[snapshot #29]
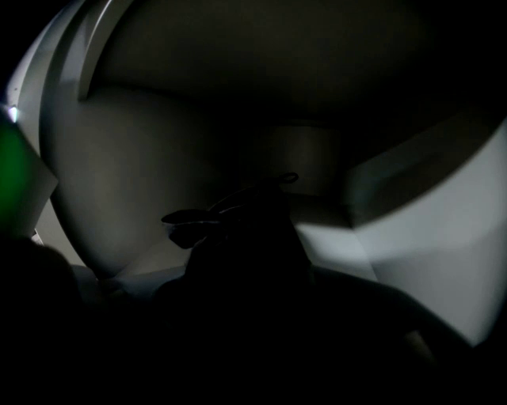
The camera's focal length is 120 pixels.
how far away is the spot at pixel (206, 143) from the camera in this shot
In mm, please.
224 mm
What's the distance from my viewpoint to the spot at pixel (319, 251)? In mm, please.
138 mm
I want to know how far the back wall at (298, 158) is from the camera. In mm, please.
306 mm
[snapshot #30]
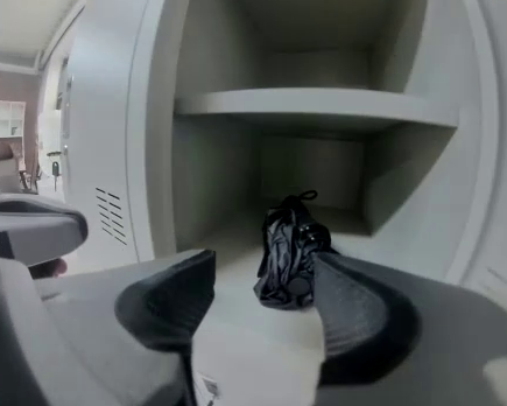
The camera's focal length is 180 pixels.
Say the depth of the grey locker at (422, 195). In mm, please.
147 mm
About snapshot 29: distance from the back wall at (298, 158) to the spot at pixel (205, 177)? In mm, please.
244 mm
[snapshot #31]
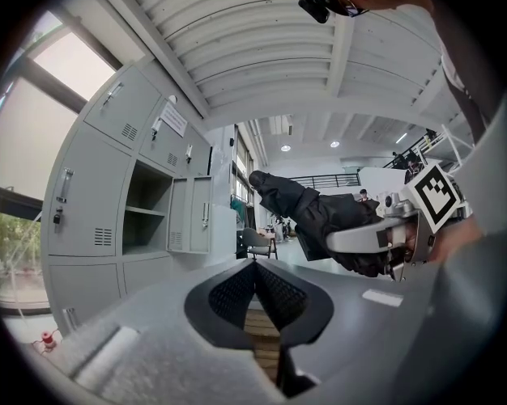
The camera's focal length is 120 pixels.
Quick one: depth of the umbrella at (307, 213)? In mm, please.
172 mm
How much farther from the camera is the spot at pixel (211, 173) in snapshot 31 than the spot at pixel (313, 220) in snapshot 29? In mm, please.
897 mm
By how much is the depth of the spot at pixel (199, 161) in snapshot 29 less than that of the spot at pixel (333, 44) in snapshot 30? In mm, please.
86 mm
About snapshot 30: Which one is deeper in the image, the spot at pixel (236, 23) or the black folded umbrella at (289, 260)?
The spot at pixel (236, 23)
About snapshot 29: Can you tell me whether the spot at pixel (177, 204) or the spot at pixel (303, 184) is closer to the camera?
The spot at pixel (177, 204)
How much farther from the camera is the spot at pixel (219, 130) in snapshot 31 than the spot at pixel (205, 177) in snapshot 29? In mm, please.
2018 mm
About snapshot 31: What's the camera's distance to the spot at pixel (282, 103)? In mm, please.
1379 mm
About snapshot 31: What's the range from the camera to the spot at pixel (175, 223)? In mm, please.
598 mm
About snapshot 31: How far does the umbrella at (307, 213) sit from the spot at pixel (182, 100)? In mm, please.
1951 mm
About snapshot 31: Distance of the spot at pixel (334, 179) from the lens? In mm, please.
6049 mm
